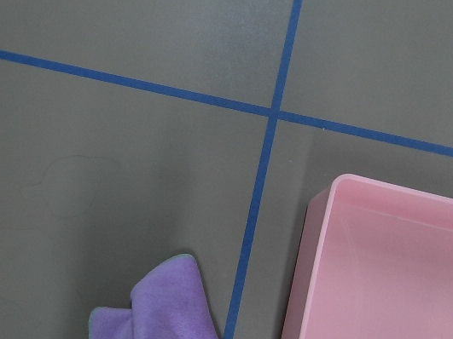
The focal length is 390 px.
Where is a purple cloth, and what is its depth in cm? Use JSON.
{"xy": [165, 335], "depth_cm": 33.8}
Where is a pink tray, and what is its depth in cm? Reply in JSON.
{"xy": [384, 301], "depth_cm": 40.2}
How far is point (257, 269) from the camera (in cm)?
40.9
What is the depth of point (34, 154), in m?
0.43
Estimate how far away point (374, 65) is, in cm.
44.5
